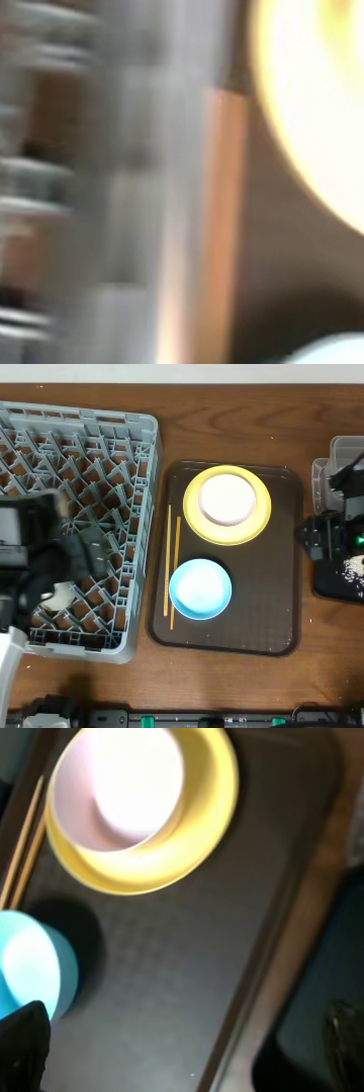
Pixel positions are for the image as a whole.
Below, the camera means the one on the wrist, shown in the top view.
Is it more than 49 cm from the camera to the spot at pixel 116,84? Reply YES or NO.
NO
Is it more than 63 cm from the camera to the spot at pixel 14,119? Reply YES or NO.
NO
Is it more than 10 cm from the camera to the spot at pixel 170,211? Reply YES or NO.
YES
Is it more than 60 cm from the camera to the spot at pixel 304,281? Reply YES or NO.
NO
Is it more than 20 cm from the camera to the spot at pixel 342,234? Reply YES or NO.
YES
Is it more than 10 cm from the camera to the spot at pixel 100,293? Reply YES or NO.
YES
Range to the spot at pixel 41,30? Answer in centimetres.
31 cm
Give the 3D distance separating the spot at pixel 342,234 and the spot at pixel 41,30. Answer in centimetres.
17 cm
